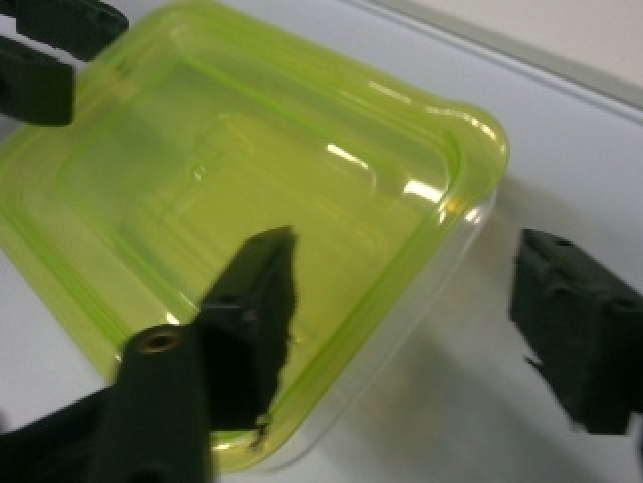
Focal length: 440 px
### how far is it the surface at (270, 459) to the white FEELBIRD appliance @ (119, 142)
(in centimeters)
Not in the image.

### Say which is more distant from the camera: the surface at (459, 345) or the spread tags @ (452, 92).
Can't see any spread tags.

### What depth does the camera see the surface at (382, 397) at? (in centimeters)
13.8 centimeters.

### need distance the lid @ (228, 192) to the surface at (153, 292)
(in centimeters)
5.0 centimeters.

